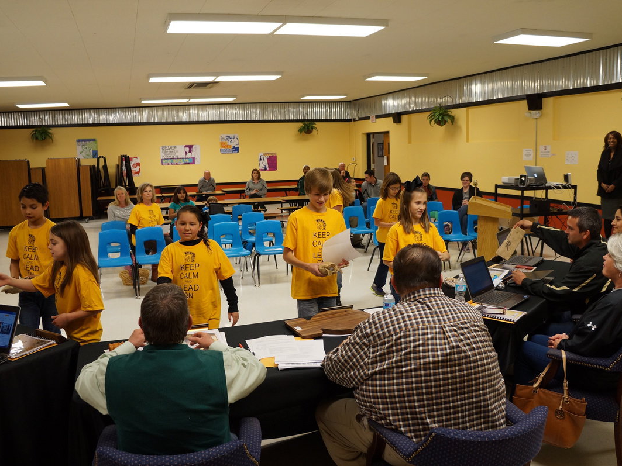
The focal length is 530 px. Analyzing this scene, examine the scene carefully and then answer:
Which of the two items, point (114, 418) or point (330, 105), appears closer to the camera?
point (114, 418)

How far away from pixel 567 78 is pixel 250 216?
6.07m

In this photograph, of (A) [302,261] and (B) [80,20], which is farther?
(B) [80,20]

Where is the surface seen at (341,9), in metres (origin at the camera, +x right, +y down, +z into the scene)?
(0.31, -2.31, 5.54)

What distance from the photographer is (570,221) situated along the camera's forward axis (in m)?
3.94

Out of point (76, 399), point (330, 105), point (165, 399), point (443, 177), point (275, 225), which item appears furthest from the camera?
point (330, 105)

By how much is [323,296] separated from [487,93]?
9181 mm

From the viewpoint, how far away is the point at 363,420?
2.48 m

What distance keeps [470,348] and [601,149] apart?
27.3 feet

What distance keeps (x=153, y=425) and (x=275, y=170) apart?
1625cm

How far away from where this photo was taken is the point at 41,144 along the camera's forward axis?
637 inches

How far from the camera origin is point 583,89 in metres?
9.18

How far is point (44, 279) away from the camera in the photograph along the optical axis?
341 cm

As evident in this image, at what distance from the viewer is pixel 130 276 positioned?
24.7 feet

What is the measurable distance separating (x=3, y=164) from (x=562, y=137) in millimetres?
13442

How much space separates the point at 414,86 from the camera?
45.8 ft

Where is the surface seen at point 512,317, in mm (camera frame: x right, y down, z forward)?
(1263, 529, 3377)

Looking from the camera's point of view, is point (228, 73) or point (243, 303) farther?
point (228, 73)

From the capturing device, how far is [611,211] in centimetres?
860

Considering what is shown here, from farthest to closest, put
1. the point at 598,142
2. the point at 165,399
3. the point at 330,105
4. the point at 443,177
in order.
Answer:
the point at 330,105, the point at 443,177, the point at 598,142, the point at 165,399

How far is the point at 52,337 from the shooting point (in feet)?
9.64

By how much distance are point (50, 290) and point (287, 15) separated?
3.79 m

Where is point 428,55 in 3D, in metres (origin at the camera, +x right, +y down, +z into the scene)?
(1.90, -2.89, 8.72)
